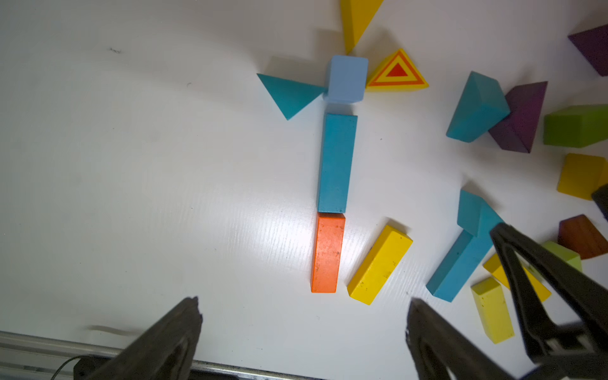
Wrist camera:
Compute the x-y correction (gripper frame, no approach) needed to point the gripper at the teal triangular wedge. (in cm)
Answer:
Left: 0.9 cm, up: 7.5 cm.
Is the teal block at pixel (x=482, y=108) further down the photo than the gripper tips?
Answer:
No.
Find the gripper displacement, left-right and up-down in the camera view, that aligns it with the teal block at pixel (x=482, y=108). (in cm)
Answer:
Right: 15.7 cm, up: 6.3 cm.
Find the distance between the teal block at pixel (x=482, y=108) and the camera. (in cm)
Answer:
18.6 cm.
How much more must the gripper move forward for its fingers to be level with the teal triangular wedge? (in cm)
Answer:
12.3 cm.
